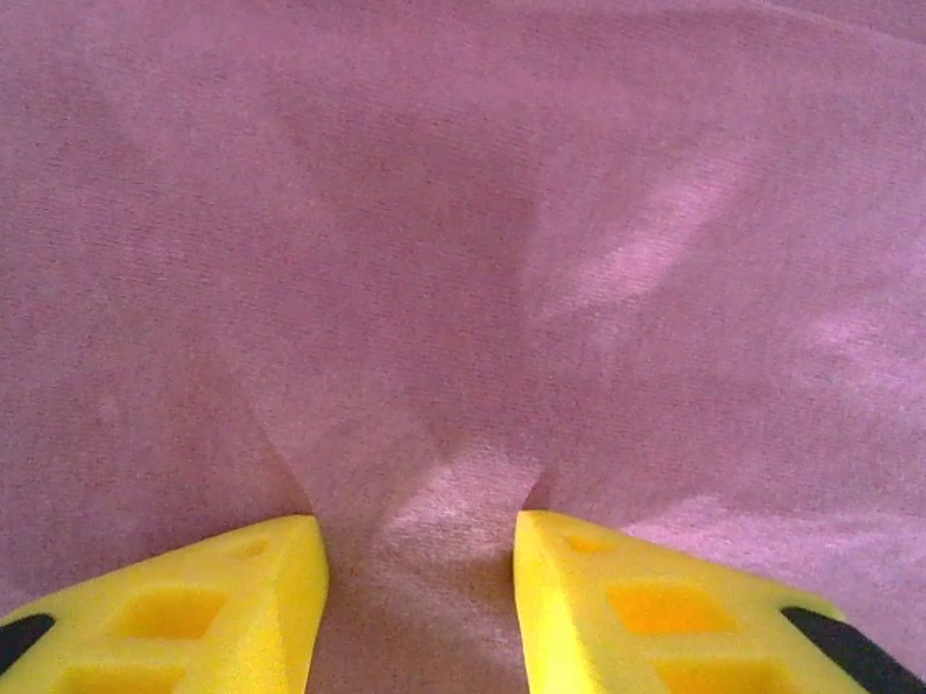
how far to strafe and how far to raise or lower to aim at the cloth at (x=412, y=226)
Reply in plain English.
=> Needs 0.0cm left and 4.4cm up to point at the cloth at (x=412, y=226).
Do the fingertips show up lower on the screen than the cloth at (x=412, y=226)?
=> Yes.
